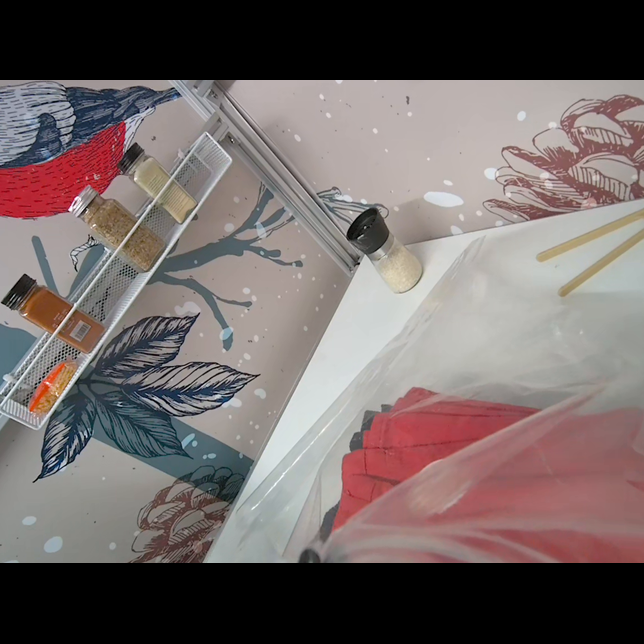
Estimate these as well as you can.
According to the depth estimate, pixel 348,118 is 621 mm from the camera.
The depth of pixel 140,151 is 541 mm.
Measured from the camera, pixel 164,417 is 657 mm away.
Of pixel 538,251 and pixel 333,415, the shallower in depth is pixel 538,251.
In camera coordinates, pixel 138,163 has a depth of 536 mm.
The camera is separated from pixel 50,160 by 568 mm.
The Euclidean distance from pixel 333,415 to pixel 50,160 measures 548 mm.
